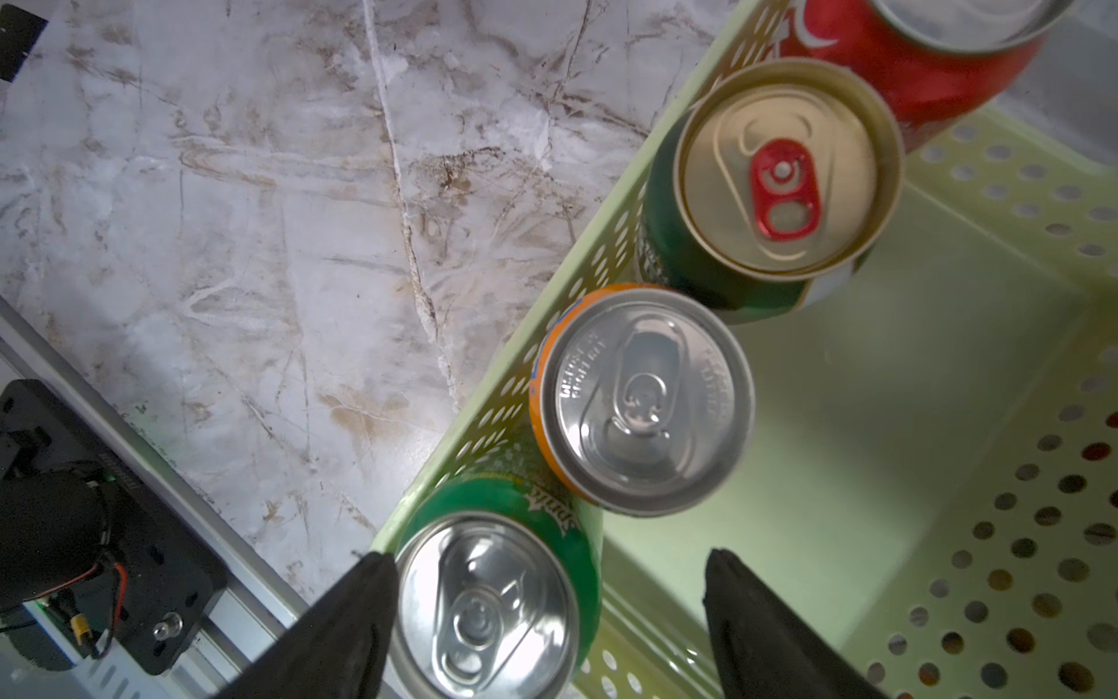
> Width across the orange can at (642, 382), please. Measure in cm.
Approximately 5.7cm
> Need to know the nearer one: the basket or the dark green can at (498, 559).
The dark green can
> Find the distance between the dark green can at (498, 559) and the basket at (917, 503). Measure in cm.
Approximately 21.3cm
